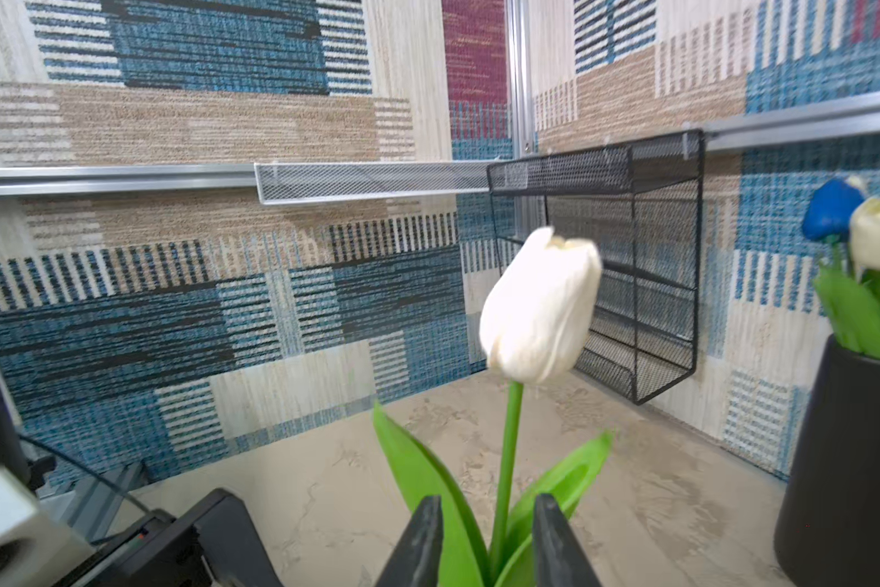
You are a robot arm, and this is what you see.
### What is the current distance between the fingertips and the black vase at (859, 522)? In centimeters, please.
Approx. 35.9 cm.

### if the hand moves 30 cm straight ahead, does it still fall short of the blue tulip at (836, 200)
No.

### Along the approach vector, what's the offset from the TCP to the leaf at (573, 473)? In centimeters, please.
Approx. 3.1 cm.

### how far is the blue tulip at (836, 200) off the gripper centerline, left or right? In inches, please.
9.8 in to the right.

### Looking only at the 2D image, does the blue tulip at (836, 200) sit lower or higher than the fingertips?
Higher.

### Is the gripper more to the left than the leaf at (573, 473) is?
Yes.

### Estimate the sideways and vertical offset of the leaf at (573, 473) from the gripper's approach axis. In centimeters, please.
3.1 cm to the right, 2.1 cm down.

